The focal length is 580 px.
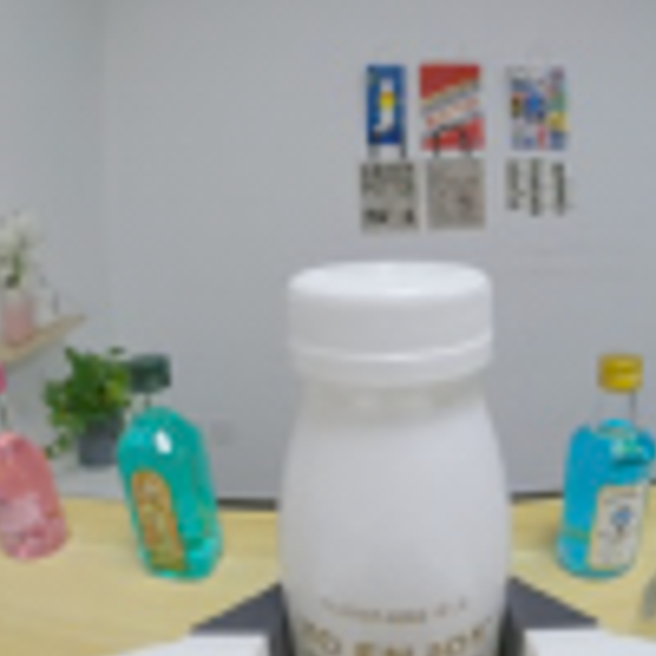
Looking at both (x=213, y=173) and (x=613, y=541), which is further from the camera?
(x=213, y=173)

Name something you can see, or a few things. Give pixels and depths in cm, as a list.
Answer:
- small potted plant [88, 403]: 133.0 cm
- plain white walls [239, 62]: 180.3 cm
- white milk bottle [390, 534]: 9.8 cm
- pale yellow tabletop [88, 600]: 22.1 cm

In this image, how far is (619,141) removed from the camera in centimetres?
173.0

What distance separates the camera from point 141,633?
201 mm

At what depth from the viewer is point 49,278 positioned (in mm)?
1595

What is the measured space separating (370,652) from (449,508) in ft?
0.120

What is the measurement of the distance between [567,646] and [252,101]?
195.5 cm

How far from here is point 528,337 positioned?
1.934 metres

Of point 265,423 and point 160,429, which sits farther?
point 265,423

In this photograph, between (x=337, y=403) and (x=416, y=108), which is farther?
(x=416, y=108)

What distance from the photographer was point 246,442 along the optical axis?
2141mm

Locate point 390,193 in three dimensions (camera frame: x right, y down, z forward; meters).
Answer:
(0.203, -0.446, 1.860)

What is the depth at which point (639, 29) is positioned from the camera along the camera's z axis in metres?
1.621

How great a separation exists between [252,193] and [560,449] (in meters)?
1.477

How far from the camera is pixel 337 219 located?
1.901 meters

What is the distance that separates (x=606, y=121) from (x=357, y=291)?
2008 millimetres

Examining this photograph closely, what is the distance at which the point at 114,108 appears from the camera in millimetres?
1876

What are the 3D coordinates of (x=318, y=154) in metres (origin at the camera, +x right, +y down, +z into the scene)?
(-0.039, -0.579, 1.855)
